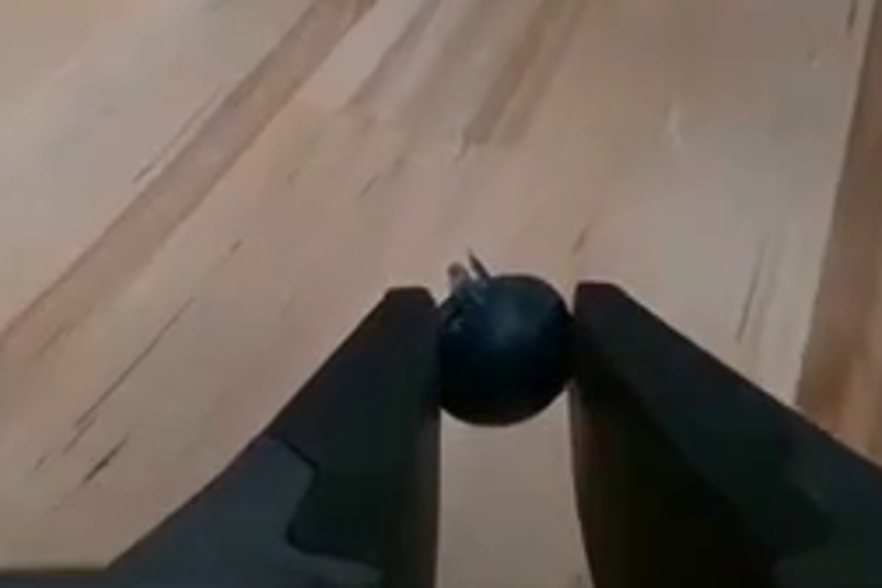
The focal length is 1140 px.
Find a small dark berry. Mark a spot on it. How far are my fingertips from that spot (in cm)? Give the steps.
Where the fingertips would meet: at (518, 336), depth: about 10.9 cm
Small dark berry: at (498, 351), depth: about 10.0 cm
Forward = object depth - fingertip depth = 10.0 - 10.9 = -0.9 cm
Right of the fingertips: about -0.3 cm
Down from the fingertips: about 0.0 cm
Total distance = sqrt(forward^2 + right^2 + down^2) = sqrt((-0.9)^2 + (-0.3)^2 + 0.0^2) = 0.9 cm
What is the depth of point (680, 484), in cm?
7.1
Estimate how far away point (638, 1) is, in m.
0.214
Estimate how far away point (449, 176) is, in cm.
17.4
